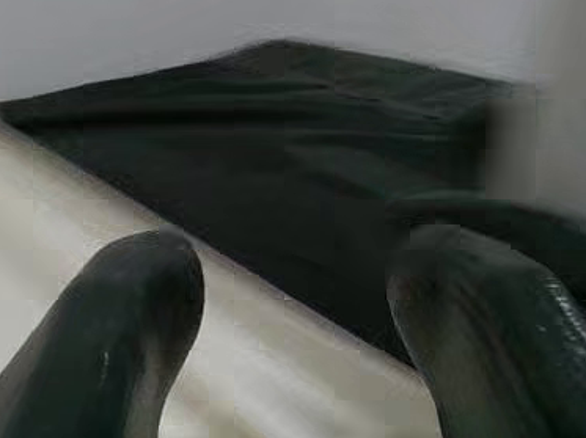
### So how far away from us is the spot at (x=74, y=372) in this picture? Round it.
0.06 m.

### From the camera's viewpoint, is the spot at (x=517, y=357) closer in than the spot at (x=415, y=350)?
Yes.

### what is distance of the spot at (x=442, y=379) to the camera
Round it.
0.08 m.

### Depth estimate for the spot at (x=146, y=396), please. Round it.
0.07 m.

